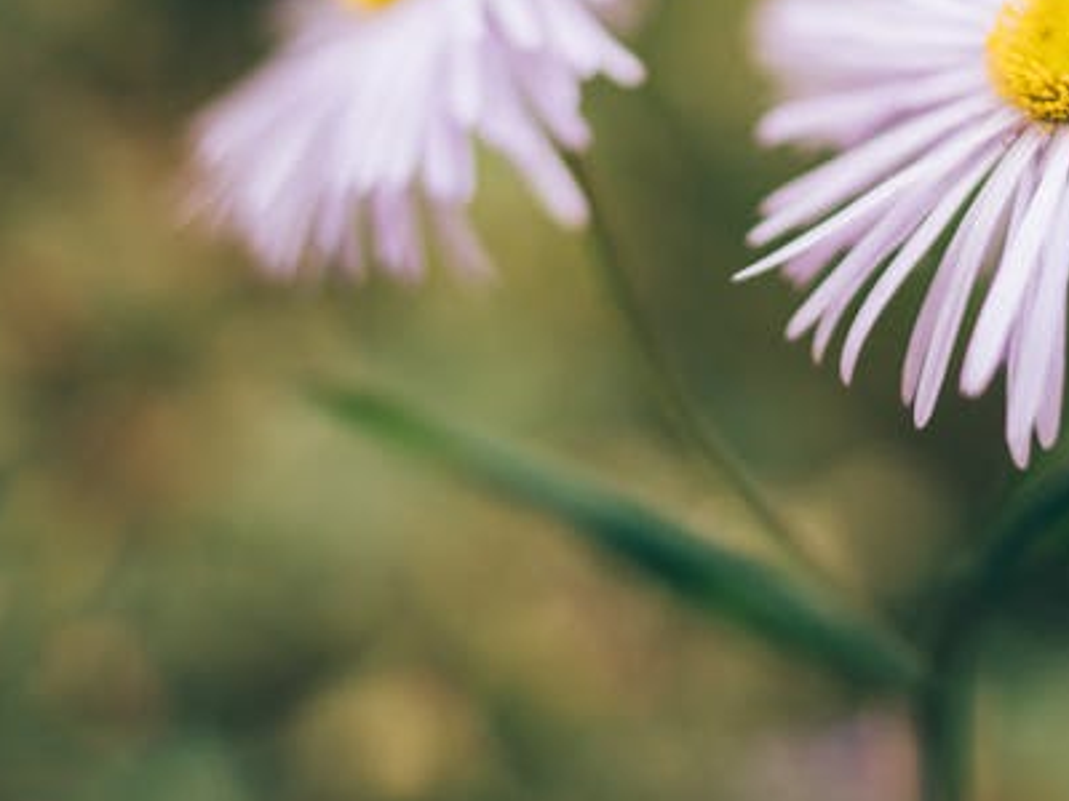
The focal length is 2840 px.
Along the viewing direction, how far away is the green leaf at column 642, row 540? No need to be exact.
15 centimeters
